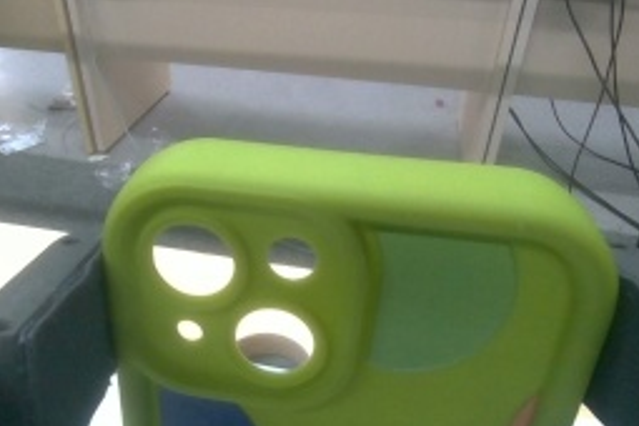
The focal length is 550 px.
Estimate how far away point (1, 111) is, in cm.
198.1
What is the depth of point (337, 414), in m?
0.080
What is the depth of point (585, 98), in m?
1.343
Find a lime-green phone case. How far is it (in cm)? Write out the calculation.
Pixel: (354, 384)
Edges: (116, 328), (607, 328)
Size in the image = 607 - 116 = 491 px
True size ≈ 6.7 cm
Distance from the camera = focal length · true size / size in the image = 550 · 6.7 / 491 = 7.5 cm
